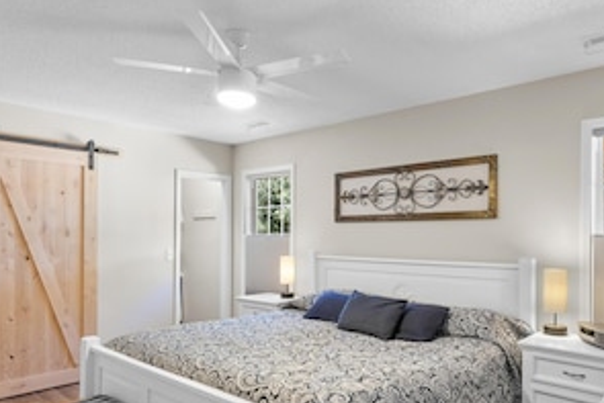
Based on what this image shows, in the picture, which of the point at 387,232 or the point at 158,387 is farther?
the point at 387,232

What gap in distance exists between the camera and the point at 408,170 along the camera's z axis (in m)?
4.26

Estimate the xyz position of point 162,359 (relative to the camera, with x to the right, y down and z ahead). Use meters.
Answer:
(-0.78, 0.90, 2.75)

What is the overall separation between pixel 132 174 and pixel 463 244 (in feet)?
10.9

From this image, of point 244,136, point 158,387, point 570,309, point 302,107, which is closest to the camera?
point 158,387

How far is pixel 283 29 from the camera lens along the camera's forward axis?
268cm

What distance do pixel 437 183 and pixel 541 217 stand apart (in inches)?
35.5

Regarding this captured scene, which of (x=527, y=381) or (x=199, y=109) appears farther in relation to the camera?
(x=199, y=109)

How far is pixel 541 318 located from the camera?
3.31 metres

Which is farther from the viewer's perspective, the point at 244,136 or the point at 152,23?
the point at 244,136

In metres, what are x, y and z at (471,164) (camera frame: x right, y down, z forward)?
(1.34, -0.28, 3.82)

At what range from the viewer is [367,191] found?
4.55 meters

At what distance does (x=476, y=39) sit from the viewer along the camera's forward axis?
9.26 ft

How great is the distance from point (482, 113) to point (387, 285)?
1597 millimetres

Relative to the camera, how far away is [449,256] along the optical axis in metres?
3.90

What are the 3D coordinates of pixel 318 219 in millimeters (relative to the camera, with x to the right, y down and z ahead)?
(181, 205, 5006)

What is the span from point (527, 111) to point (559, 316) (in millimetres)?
1472

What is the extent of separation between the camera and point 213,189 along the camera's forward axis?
640 centimetres

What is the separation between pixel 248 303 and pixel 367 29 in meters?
3.15

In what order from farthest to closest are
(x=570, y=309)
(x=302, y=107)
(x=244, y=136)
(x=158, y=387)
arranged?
(x=244, y=136), (x=302, y=107), (x=570, y=309), (x=158, y=387)

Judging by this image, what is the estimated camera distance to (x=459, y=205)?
3.88 meters

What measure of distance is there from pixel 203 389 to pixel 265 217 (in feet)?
11.8

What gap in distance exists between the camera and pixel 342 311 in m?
3.66
